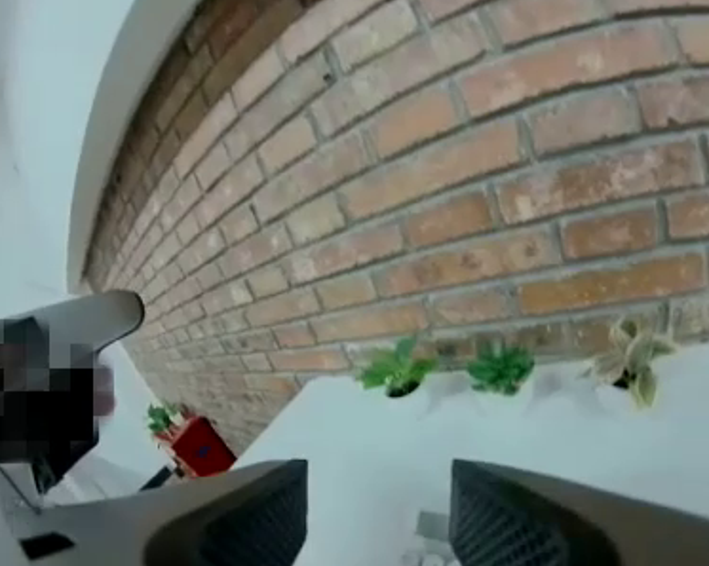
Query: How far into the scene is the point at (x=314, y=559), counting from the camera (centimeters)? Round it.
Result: Approximately 20 centimeters.
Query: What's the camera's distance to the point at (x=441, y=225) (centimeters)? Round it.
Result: I'd estimate 33 centimeters.
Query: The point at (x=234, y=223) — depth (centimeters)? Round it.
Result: That's 52 centimeters.
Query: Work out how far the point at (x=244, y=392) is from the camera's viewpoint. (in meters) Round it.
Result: 0.79 meters.
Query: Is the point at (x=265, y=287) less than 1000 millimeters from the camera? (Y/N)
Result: Y
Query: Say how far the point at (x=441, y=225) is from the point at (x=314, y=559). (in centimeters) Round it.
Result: Best guess: 39 centimeters.
